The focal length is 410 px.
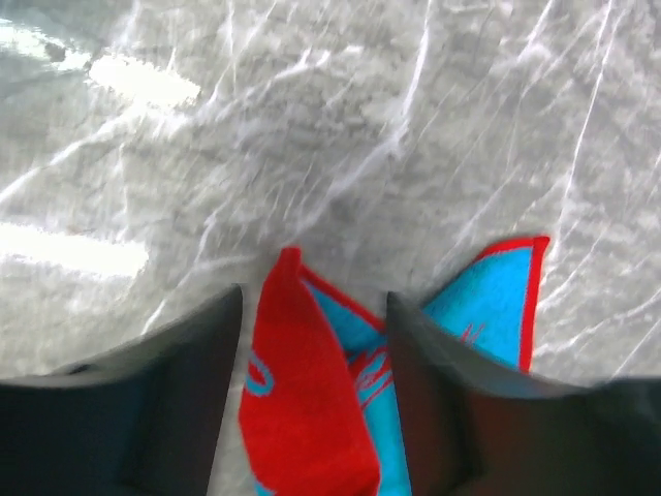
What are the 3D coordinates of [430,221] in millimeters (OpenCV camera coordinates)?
(54, -15, 216)

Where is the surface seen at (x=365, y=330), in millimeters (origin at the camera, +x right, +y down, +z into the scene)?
(19, 43, 217)

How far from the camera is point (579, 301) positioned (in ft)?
0.864

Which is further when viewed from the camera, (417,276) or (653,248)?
(653,248)

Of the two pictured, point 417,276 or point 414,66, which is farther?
point 417,276

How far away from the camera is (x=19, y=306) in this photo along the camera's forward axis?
0.575 feet

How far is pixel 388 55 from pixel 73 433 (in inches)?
7.27

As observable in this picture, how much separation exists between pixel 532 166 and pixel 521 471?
0.683ft

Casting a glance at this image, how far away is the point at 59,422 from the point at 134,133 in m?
0.143

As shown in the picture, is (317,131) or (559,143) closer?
(317,131)

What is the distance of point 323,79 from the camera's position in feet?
0.593

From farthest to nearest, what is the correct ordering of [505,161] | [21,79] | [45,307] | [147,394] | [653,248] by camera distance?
[653,248] > [505,161] > [45,307] > [21,79] > [147,394]

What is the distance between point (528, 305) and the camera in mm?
249

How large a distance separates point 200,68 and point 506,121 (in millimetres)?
153

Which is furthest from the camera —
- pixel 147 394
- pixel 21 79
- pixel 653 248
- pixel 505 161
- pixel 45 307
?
pixel 653 248

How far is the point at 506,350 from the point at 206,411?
0.689 ft

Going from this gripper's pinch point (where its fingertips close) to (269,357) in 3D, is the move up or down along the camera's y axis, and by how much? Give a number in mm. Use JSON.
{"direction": "down", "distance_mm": 34}

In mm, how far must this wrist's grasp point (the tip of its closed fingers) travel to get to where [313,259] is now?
57

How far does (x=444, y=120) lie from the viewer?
0.201 metres

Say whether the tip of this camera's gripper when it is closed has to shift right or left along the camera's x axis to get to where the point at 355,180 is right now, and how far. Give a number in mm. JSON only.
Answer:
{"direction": "right", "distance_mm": 19}

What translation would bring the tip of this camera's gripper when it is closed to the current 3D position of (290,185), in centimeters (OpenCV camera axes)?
(-1.2, -4.8, 4.2)

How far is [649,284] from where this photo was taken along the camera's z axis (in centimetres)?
27.6

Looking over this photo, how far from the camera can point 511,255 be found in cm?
23.1

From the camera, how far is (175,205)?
18.0 cm

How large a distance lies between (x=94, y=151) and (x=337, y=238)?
4.48 inches

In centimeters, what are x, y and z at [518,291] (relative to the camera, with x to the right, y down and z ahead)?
(11.4, 2.5, 24.1)

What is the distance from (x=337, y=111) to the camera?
18.6cm
